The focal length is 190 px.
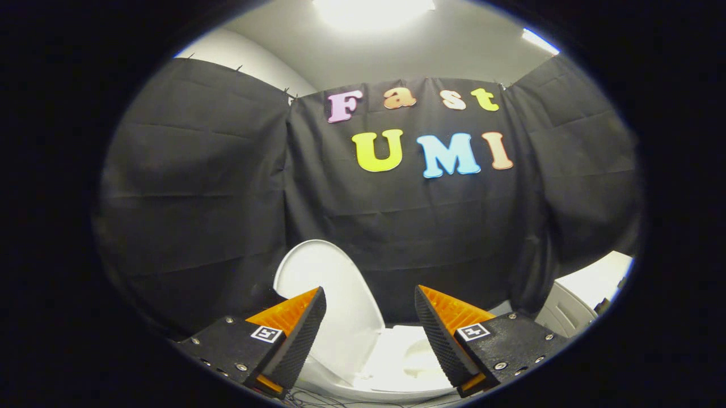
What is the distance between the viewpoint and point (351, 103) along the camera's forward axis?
1.108m

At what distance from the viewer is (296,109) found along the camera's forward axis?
1.150 metres

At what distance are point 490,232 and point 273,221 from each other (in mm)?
1347

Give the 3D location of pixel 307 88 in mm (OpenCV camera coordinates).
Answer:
(-719, -1627, 1606)

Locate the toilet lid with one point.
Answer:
(326, 283)

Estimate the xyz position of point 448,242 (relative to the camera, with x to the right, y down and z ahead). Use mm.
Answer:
(464, 210, 1023)

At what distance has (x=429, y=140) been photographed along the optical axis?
1039mm

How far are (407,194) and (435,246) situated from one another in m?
0.391

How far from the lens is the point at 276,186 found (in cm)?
107.7

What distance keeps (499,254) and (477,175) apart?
61.5 cm

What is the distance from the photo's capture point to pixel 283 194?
3.702 ft

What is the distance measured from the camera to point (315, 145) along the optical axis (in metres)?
1.128

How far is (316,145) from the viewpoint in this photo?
3.686 ft

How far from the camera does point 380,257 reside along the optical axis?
1.072 meters

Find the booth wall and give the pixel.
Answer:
(198,169)

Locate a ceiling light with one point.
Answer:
(371,8)

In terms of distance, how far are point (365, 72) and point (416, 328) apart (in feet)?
8.035
